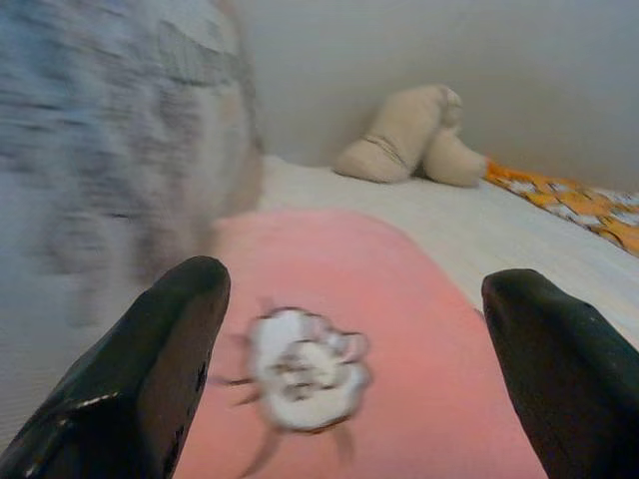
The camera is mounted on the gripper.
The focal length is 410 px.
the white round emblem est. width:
7.1 centimeters
